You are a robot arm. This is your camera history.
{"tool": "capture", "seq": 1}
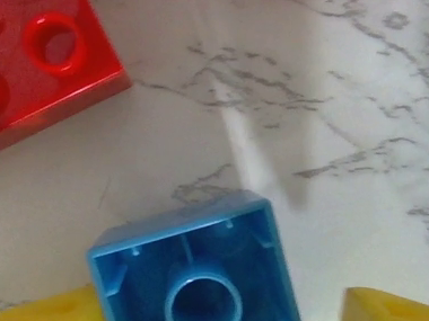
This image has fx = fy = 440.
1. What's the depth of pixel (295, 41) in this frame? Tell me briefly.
Close to 9.7 cm.
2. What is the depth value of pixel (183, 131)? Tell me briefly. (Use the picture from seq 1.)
Looks like 9.6 cm.
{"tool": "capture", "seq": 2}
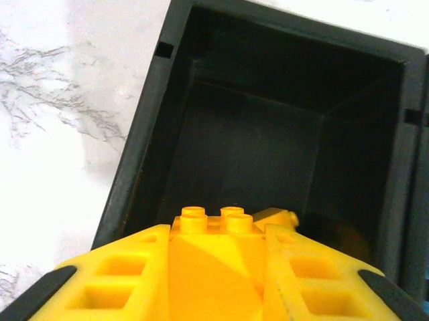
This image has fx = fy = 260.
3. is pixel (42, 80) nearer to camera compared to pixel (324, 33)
nope
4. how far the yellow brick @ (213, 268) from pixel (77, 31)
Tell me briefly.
They're about 20.2 cm apart.
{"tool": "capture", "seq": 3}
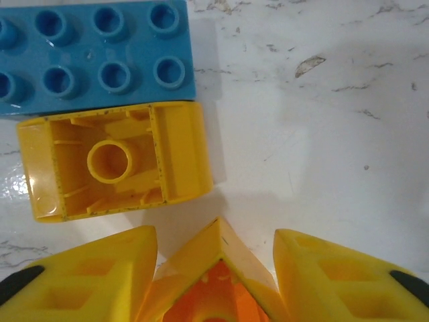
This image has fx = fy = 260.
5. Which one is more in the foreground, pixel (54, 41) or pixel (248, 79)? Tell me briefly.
It's pixel (54, 41).
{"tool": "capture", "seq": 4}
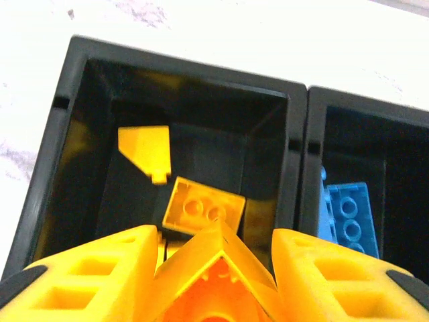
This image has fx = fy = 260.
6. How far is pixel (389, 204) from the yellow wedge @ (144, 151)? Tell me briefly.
Roughly 18.7 cm in a straight line.
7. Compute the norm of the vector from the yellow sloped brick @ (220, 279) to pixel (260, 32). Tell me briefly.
About 21.0 cm apart.
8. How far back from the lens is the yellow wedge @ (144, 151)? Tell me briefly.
It's roughly 16.9 cm from the lens.
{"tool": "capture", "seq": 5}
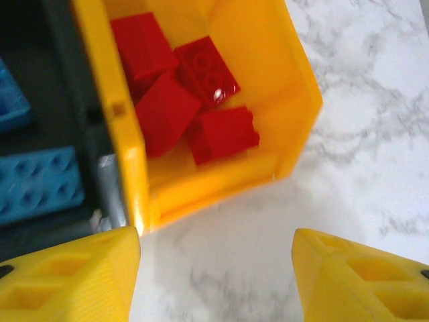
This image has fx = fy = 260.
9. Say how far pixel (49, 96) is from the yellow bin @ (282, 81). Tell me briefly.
They're about 14.6 cm apart.
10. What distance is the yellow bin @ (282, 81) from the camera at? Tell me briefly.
I'd say 16.7 cm.
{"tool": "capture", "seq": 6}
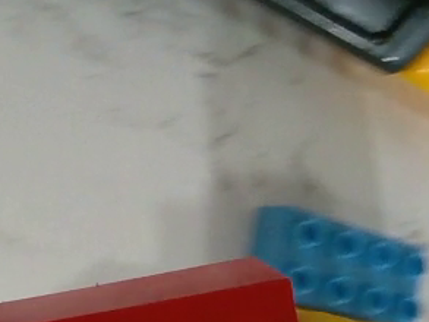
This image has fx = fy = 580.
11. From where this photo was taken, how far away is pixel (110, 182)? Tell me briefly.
I'd estimate 19.2 cm.
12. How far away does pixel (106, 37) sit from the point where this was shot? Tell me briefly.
Pixel (106, 37) sits about 19.5 cm away.
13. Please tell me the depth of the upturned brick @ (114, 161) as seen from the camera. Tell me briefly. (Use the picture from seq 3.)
Its depth is about 8.8 cm.
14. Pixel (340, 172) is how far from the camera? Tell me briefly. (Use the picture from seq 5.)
26.4 cm from the camera.
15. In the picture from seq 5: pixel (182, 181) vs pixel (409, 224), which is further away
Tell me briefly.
Pixel (409, 224) sits farther back.
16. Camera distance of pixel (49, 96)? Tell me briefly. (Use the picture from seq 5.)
About 16.1 cm from the camera.
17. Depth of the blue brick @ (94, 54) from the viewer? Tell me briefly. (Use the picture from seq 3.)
Somewhere near 7.6 cm.
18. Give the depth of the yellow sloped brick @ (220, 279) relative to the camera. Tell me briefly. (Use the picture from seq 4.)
About 8.3 cm.
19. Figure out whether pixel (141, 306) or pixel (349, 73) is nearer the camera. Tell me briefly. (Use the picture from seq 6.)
That would be pixel (141, 306).
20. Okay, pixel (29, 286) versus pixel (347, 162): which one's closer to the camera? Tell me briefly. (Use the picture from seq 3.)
That's pixel (29, 286).
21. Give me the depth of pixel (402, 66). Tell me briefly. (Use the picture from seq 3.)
About 11.2 cm from the camera.
